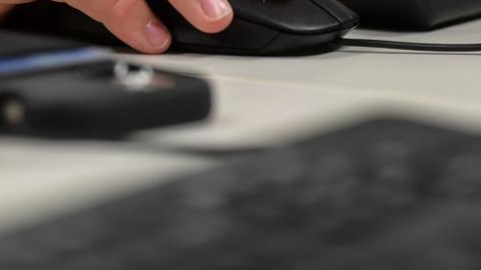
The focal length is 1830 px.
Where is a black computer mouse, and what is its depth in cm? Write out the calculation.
Pixel: (238, 38)
Edges: (14, 11), (357, 17)
Size in pixels = √((357 − 14)² + (17 − 11)²) = 343 px
True size ≈ 11.9 cm
Distance = focal length × true size ÷ size in pixels = 1830 × 11.9 ÷ 343 = 63.5 cm
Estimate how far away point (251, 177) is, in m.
0.476
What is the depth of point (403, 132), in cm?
50.1
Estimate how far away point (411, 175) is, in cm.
47.3
